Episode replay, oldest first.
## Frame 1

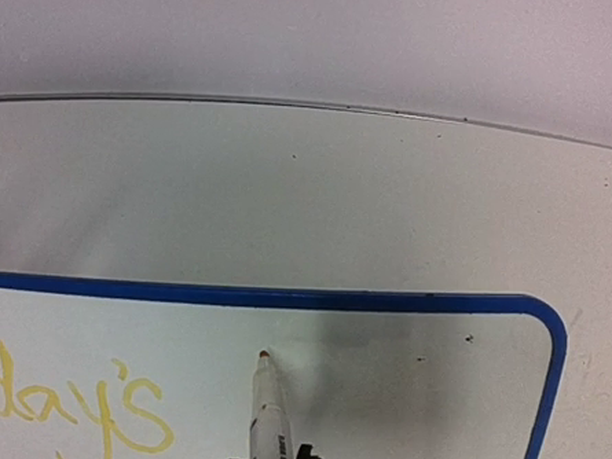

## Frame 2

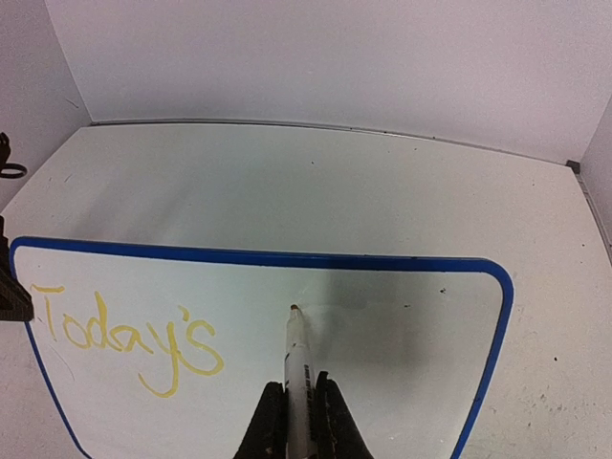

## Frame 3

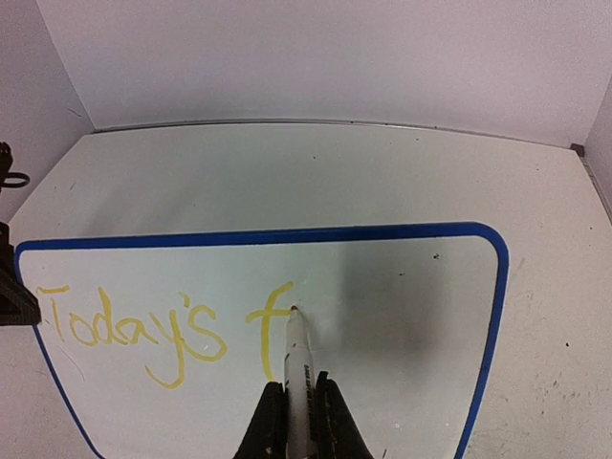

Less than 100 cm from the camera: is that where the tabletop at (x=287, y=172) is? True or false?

true

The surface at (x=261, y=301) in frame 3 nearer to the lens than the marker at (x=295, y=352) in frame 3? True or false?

false

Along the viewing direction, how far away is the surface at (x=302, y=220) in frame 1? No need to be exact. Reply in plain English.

Seen from the camera, the surface at (x=302, y=220) in frame 1 lies at a depth of 44 cm.

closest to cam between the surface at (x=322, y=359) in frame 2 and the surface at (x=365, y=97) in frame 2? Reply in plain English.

Of the two, the surface at (x=322, y=359) in frame 2 and the surface at (x=365, y=97) in frame 2, the one nearest the camera is the surface at (x=322, y=359) in frame 2.

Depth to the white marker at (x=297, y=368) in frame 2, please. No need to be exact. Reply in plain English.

The white marker at (x=297, y=368) in frame 2 has a depth from the camera of 10 cm.

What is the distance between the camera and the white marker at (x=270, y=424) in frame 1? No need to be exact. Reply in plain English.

Seen from the camera, the white marker at (x=270, y=424) in frame 1 lies at a depth of 11 cm.

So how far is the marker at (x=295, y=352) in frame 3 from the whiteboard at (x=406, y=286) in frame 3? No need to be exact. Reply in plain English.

The straight-line distance between the marker at (x=295, y=352) in frame 3 and the whiteboard at (x=406, y=286) in frame 3 is 6 cm.

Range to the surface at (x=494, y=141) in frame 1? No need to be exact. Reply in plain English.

The surface at (x=494, y=141) in frame 1 sits 52 cm from the camera.

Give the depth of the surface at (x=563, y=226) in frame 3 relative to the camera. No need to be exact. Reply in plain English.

The distance from the camera to the surface at (x=563, y=226) in frame 3 is 34 cm.

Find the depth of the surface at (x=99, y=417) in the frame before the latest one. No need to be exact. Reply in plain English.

Along the camera's viewing axis, the surface at (x=99, y=417) in the frame before the latest one is 19 cm out.

